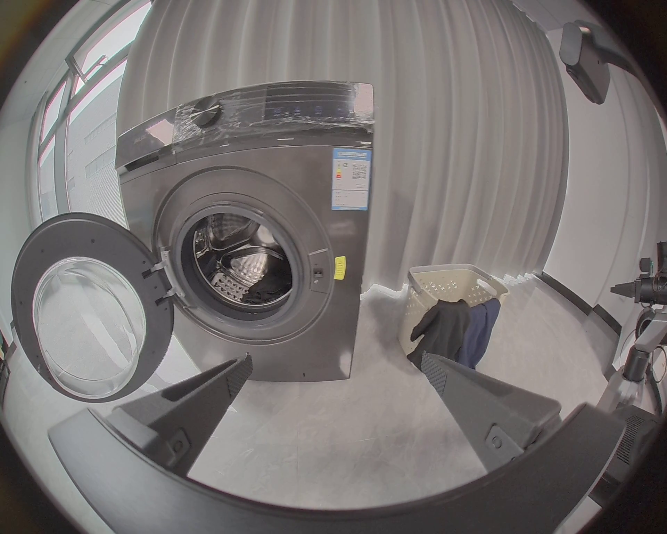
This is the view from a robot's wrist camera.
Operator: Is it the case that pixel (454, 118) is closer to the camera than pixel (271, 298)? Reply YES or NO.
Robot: NO.
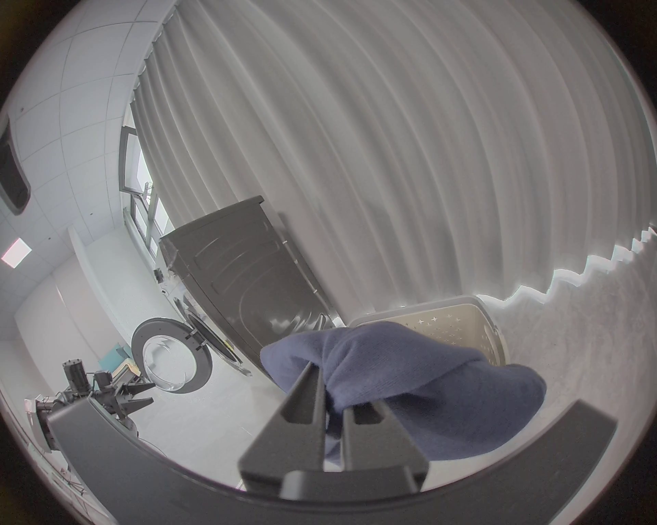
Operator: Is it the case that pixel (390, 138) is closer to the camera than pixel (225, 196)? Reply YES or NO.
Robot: YES.
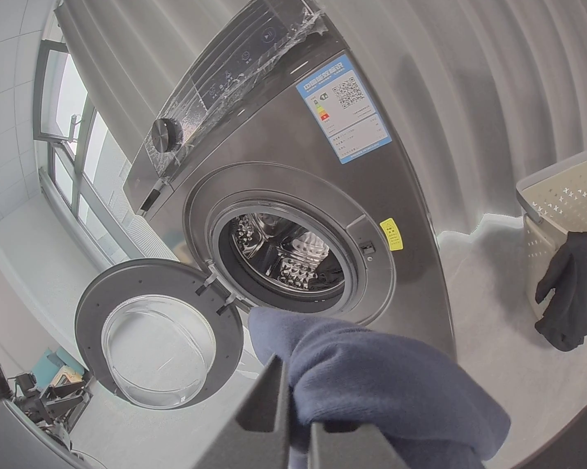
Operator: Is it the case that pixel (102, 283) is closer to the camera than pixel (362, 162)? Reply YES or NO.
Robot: NO.
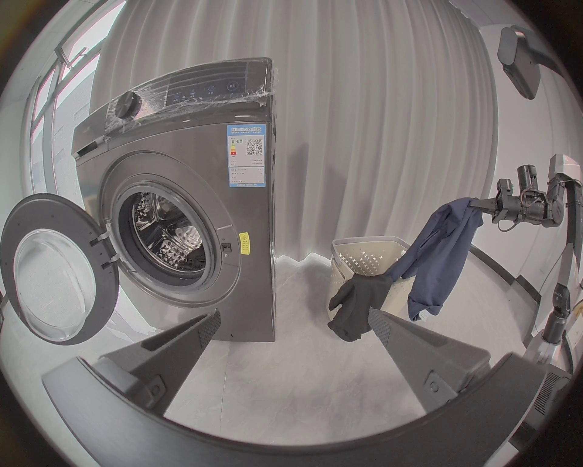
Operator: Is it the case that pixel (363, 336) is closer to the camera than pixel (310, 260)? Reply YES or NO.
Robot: YES.
